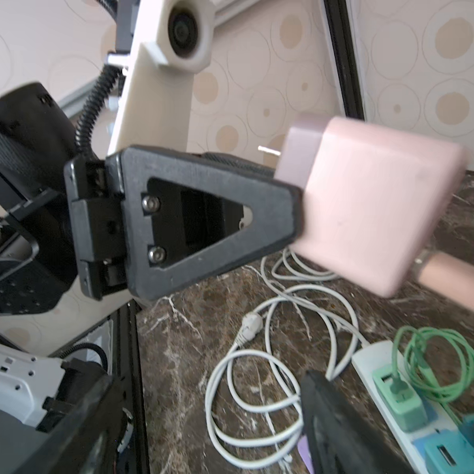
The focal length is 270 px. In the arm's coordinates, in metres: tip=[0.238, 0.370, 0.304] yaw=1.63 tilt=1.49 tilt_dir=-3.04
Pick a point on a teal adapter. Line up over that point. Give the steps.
Teal adapter: pixel (448, 451)
Spot straight below the gripper: below the image
Offset right in the image ≈ 0.103 m
Offset up in the image ≈ 0.038 m
Image right, in the arm's axes = (cos(yaw), sin(yaw)) = (cos(1.63), sin(1.63)) = (-0.059, 0.998)
Image up, in the arm's axes = (-sin(yaw), cos(yaw)) = (-0.998, -0.059)
Move = offset right · image right + offset up · image up = 0.103 · (-0.059, 0.998) + 0.038 · (-0.998, -0.059) = (-0.044, 0.101) m
Target = tip + move = (0.238, 0.370) + (-0.044, 0.101) = (0.194, 0.471) m
Distance to move = √((-0.044)² + 0.101²) = 0.110 m
Lined up before the move (within 0.02 m)? 0.110 ≥ 0.02, so no
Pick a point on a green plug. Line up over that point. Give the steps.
Green plug: pixel (399, 396)
Spot straight below the gripper: below the image
Offset right in the image ≈ 0.090 m
Offset up in the image ≈ 0.077 m
Image right, in the arm's axes = (cos(yaw), sin(yaw)) = (cos(1.63), sin(1.63)) = (-0.059, 0.998)
Image up, in the arm's axes = (-sin(yaw), cos(yaw)) = (-0.998, -0.059)
Move = offset right · image right + offset up · image up = 0.090 · (-0.059, 0.998) + 0.077 · (-0.998, -0.059) = (-0.082, 0.085) m
Target = tip + move = (0.238, 0.370) + (-0.082, 0.085) = (0.156, 0.455) m
Distance to move = √((-0.082)² + 0.085²) = 0.118 m
Lined up before the move (within 0.02 m)? 0.118 ≥ 0.02, so no
